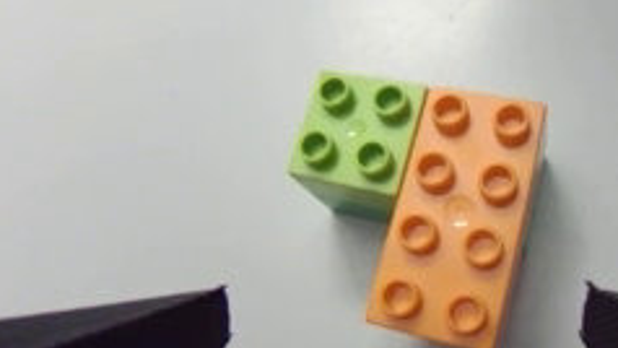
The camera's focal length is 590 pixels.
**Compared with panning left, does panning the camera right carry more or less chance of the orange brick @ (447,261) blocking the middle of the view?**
more

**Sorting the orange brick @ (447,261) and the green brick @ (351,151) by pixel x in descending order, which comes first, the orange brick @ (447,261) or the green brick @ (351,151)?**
the orange brick

